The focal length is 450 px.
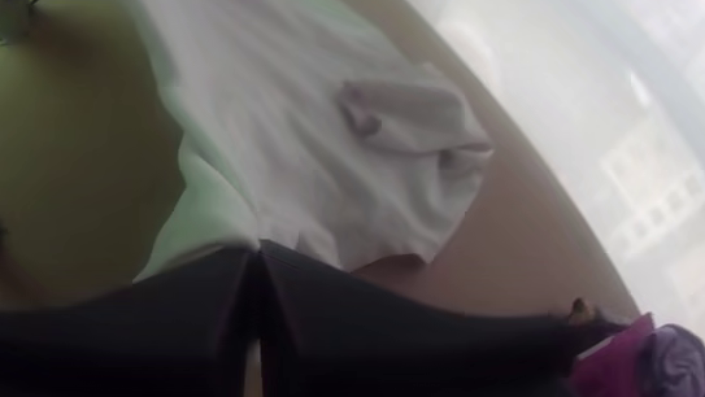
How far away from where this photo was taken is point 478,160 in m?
0.577

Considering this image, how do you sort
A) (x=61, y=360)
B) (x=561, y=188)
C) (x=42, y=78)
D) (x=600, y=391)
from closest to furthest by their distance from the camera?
(x=61, y=360) < (x=600, y=391) < (x=42, y=78) < (x=561, y=188)

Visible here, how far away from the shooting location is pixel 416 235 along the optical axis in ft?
1.576

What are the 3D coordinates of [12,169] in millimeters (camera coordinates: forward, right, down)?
(370, -353, -20)

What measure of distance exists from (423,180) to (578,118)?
1.625 feet

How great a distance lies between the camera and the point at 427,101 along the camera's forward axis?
1.855 feet

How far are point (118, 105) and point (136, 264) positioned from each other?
20.3 centimetres

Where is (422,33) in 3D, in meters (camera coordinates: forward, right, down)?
(0.742, 0.131, -0.283)

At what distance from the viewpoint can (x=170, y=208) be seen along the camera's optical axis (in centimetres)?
42.2

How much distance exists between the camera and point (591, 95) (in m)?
0.775

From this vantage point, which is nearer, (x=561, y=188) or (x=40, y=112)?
(x=40, y=112)

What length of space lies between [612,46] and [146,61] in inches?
31.20

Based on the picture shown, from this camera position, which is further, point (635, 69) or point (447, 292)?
point (635, 69)

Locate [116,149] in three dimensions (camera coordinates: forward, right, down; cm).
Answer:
(43.1, -25.3, -4.8)

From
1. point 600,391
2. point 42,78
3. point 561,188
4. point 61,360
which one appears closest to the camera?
point 61,360

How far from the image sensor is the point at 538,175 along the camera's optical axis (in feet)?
2.110

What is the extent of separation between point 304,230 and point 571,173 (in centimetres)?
67.2

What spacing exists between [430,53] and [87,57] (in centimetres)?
53.1

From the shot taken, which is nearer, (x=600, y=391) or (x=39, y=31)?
(x=600, y=391)

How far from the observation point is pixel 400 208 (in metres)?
0.490

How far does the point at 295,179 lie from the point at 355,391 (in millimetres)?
420

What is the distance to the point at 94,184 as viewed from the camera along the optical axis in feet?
1.318

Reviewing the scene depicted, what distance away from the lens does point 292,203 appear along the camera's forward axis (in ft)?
1.461
